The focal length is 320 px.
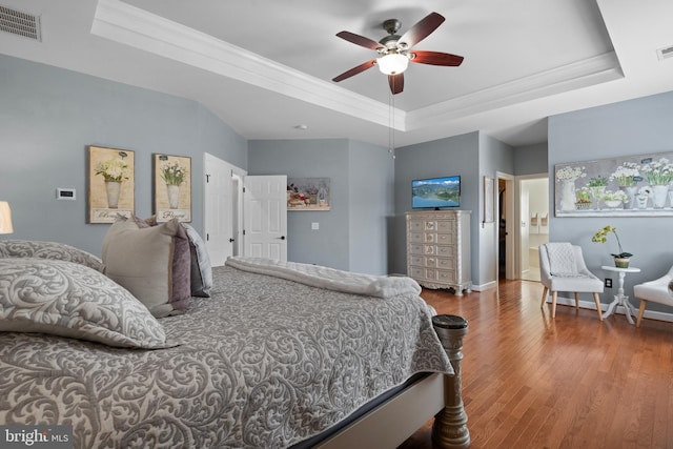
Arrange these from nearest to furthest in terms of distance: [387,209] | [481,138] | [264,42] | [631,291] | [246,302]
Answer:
[246,302] → [264,42] → [631,291] → [481,138] → [387,209]

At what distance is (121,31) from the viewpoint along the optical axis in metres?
2.56

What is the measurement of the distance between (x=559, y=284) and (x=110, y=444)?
4.44 meters

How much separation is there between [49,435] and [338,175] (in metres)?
5.09

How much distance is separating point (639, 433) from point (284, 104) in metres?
4.07

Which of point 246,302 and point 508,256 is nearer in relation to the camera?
point 246,302

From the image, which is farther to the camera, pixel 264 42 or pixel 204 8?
pixel 264 42

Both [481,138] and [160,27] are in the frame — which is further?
[481,138]

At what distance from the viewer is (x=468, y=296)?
4953mm

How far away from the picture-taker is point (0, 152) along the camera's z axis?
8.63 ft

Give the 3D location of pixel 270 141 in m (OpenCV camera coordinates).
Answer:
(-1.12, -1.42, 5.49)

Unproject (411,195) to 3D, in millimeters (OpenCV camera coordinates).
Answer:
(1420, -556, 6074)

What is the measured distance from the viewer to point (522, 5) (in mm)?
2557

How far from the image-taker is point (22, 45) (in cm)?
255

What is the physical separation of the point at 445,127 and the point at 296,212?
9.11 feet

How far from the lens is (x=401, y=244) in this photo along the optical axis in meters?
6.23

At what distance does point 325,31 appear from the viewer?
2871 millimetres

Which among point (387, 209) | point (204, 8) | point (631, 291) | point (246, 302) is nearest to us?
point (246, 302)

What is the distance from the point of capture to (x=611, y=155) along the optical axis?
13.0 feet

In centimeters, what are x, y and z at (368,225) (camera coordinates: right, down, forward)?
(59, 2, 589)

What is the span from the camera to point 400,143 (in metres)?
5.95

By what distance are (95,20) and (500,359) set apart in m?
4.15

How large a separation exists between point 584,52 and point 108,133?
15.8ft
